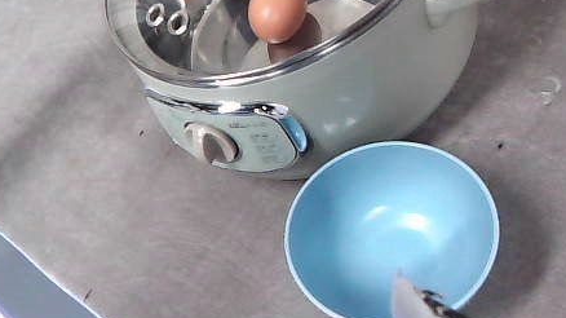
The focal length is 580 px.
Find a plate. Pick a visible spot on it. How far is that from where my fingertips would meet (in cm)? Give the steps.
Where the fingertips would meet: at (199, 300), depth ~ 13.4 cm
Plate: at (393, 233), depth ~ 38.9 cm
Ahead = object depth - fingertip depth = 38.9 - 13.4 = 25.5 cm
Right of the fingertips ~ 12.9 cm
Down from the fingertips ~ 0.4 cm
Total distance = sqrt(ahead**2 + right**2 + down**2) = sqrt(25.5**2 + 12.9**2 + 0.4**2) = 28.6 cm
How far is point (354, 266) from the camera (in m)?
0.387
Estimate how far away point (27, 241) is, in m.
0.543
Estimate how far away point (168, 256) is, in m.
0.468
